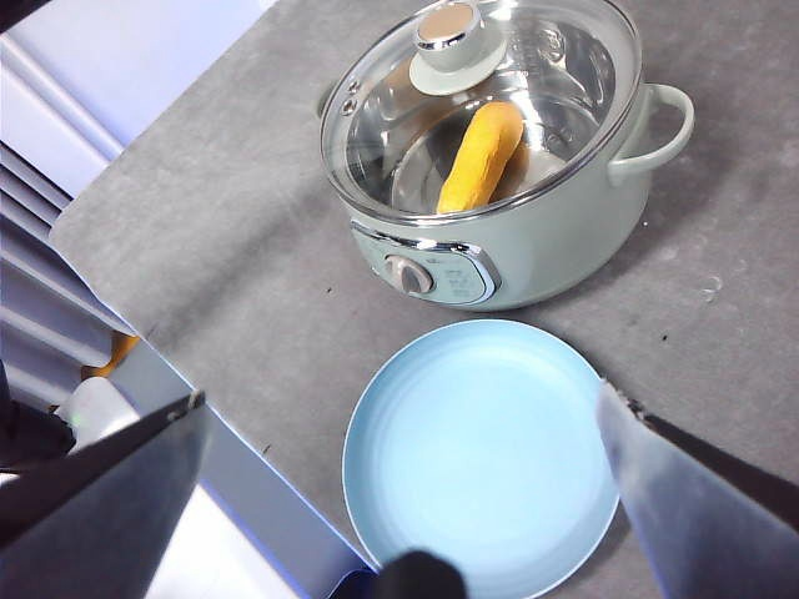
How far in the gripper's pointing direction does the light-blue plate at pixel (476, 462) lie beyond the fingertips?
8.7in.
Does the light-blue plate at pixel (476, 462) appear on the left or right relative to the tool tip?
Right.
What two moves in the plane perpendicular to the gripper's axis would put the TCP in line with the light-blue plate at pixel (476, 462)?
1.9in right and 7.3in down.
